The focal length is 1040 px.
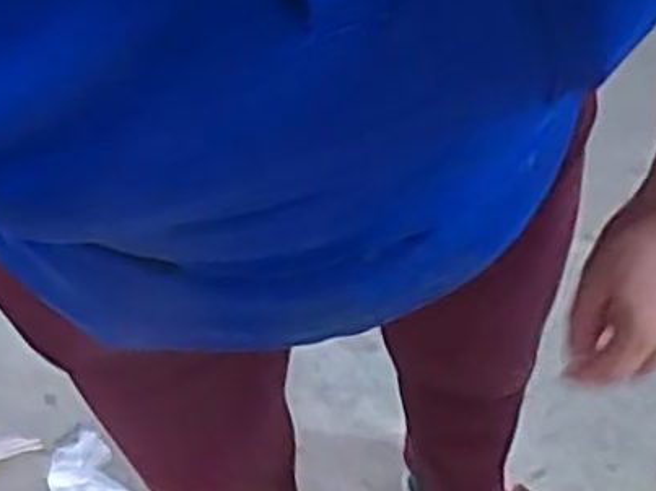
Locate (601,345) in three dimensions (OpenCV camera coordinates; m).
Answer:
(0.158, 0.059, 0.618)

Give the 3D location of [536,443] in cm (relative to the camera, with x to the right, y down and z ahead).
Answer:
(26.5, 25.2, 134.1)

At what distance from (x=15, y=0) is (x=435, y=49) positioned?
0.115 meters

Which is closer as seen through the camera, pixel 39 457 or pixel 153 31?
pixel 153 31

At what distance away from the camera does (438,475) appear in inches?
43.51

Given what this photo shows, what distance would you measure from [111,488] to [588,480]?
1.977ft

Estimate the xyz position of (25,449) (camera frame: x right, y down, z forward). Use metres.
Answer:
(-0.400, 0.270, 1.337)

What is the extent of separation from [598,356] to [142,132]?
385 millimetres

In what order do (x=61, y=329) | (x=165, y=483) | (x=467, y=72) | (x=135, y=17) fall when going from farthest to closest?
(x=165, y=483)
(x=61, y=329)
(x=467, y=72)
(x=135, y=17)

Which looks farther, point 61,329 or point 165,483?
point 165,483

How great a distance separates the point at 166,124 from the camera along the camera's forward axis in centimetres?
29.7

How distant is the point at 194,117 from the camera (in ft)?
0.979

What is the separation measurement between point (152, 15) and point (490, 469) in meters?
0.968

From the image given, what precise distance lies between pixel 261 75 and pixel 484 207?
195 mm

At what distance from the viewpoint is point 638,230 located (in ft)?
1.865

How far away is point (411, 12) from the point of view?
10.98 inches

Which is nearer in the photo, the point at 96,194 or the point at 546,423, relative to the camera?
the point at 96,194

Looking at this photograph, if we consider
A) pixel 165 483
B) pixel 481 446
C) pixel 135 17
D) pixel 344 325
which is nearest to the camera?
pixel 135 17

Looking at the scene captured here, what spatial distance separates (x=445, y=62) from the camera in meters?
0.299

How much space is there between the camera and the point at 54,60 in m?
0.255

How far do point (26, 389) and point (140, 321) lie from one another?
0.953m

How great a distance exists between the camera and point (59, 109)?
272 millimetres

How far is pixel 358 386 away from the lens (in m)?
1.412
